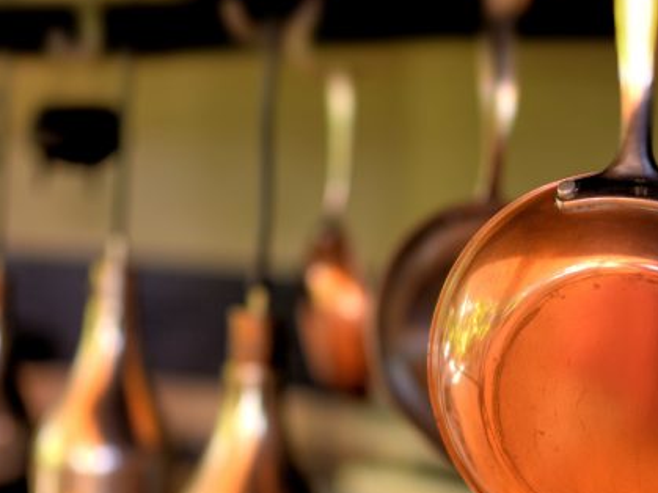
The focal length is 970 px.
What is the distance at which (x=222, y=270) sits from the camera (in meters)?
1.96

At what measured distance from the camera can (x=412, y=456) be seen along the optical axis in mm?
1451

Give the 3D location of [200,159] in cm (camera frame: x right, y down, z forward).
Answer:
(-26, -18, 202)

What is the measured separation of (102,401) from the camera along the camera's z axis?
724mm

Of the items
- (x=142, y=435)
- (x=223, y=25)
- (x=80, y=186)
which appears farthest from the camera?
(x=80, y=186)

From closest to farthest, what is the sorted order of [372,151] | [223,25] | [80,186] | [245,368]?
[245,368], [223,25], [372,151], [80,186]

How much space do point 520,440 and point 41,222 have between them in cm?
199

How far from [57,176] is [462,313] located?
6.30ft

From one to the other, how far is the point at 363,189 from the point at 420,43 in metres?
0.29

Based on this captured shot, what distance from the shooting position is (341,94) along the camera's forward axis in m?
1.37

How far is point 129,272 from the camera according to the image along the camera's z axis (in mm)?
757

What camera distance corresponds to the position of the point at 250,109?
1963 mm

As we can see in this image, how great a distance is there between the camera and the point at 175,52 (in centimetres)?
149

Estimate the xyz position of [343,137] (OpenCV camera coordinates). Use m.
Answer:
(0.03, -0.19, 1.72)

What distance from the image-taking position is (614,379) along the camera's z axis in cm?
32

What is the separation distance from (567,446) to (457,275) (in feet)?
0.24

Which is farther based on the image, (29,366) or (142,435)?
(29,366)

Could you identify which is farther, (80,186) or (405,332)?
(80,186)

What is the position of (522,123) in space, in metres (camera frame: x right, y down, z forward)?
(0.29, -0.19, 1.45)

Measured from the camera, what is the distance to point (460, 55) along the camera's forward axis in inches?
64.7

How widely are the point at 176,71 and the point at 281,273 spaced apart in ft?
1.63

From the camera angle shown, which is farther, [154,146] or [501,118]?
[154,146]

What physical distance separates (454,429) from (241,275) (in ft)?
5.21
